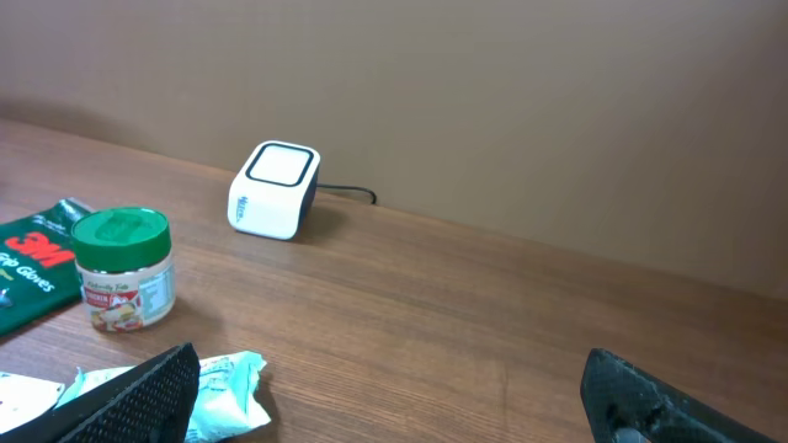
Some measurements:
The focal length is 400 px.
If I push the small container located at (121, 241) from its left side, will it move toward the centre or away from the centre of the photo? Answer: toward the centre
If the arm reached for the image centre instead of the small container located at (121, 241), which way would it be off from the small container located at (121, 241), right or left? Answer: right
